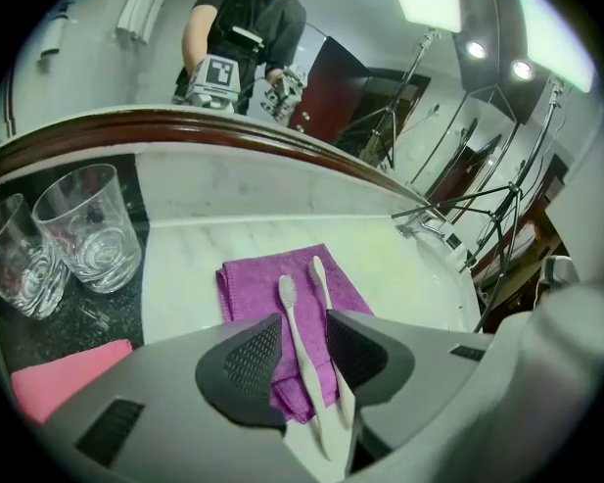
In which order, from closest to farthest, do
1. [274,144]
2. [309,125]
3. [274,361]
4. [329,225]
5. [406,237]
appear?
[274,361]
[274,144]
[329,225]
[406,237]
[309,125]

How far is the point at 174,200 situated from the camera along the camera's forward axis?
0.459ft

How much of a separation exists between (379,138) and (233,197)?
76.9 cm

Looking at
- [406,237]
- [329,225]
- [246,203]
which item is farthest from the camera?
[406,237]

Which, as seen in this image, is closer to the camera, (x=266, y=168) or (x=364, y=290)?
(x=266, y=168)

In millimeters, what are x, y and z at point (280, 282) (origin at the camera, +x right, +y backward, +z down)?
(-23, -151, 43)

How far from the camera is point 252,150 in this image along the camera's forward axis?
14.5cm

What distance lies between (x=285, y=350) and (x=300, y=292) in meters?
0.06

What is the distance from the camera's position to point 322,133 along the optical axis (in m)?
1.46

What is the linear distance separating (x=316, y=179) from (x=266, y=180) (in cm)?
8.6

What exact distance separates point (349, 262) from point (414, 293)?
17.5cm

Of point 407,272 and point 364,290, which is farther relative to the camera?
point 407,272

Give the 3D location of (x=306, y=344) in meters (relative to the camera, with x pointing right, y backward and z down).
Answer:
(0.004, -0.120, 0.094)

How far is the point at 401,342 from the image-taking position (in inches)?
1.99

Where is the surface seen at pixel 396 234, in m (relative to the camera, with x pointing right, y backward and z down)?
(0.326, -0.455, -0.022)

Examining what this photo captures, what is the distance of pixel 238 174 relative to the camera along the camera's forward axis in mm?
162

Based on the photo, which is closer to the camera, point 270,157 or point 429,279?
point 270,157

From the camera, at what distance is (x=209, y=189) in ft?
0.51

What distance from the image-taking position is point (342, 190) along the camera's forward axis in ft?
0.94

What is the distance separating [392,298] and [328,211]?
214 millimetres

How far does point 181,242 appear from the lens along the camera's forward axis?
148 millimetres

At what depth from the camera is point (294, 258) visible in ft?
0.61

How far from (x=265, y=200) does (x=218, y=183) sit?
0.07 meters
